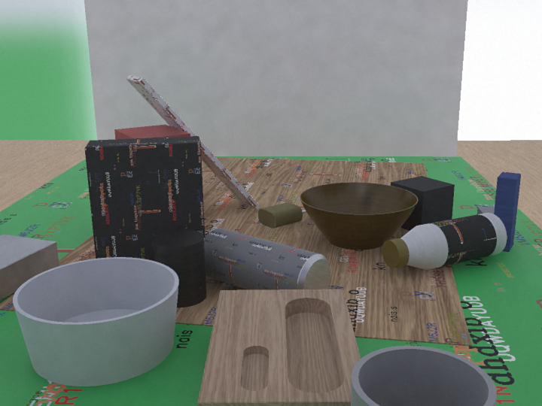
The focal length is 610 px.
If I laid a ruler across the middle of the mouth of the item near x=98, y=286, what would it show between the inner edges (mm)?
123mm.
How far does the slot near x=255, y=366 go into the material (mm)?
6mm.
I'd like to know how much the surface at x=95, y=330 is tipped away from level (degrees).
83°.
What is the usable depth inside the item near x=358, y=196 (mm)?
53mm.
